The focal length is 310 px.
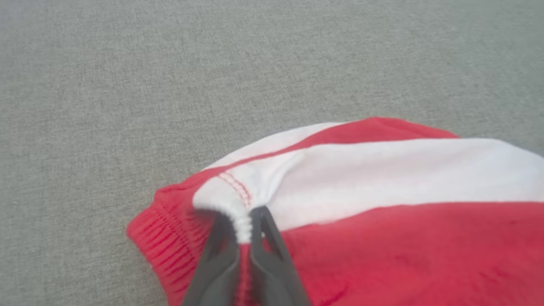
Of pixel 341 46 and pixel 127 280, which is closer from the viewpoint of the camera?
pixel 127 280

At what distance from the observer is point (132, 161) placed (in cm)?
15.0

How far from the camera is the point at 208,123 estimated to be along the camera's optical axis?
17.1 centimetres

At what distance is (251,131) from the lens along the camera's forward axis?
173mm

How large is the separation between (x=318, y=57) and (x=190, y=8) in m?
0.099

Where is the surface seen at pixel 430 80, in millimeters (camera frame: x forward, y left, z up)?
(224, -107, 48)

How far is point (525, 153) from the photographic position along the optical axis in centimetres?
17.1

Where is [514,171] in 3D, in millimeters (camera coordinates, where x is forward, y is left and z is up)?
(164, -123, -10)

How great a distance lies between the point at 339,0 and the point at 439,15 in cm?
8.6

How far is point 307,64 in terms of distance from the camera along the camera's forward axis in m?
0.212

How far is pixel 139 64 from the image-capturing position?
0.188 meters

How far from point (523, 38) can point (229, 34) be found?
25.1 cm

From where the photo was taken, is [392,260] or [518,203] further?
[518,203]

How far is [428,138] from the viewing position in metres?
0.168

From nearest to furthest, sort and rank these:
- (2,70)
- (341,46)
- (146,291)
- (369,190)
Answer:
(146,291) < (369,190) < (2,70) < (341,46)

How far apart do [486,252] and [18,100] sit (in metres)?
0.246

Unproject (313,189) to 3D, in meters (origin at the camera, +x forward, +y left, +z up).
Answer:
(0.132, -0.017, -0.015)

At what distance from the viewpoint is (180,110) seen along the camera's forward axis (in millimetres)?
173

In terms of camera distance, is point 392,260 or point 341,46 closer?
point 392,260

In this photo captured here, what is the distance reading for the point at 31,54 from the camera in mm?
182

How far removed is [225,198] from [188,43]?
143mm

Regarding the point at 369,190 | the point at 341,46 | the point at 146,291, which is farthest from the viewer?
the point at 341,46

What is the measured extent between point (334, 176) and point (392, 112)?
0.085 meters
